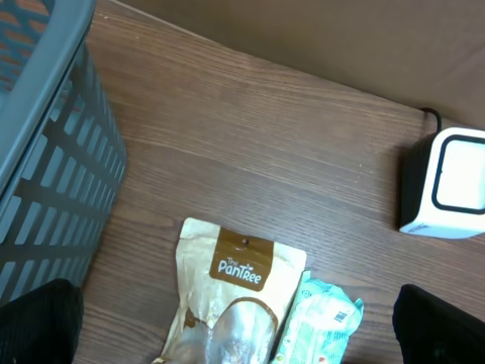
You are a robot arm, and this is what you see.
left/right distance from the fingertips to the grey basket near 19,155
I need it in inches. left: 3.9
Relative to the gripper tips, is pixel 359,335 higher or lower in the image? lower
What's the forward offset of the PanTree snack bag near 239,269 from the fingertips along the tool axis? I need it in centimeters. 21.7
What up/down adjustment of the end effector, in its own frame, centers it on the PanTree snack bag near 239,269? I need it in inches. down: 7.0
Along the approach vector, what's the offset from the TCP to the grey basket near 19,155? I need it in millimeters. 69
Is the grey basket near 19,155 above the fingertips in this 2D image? yes
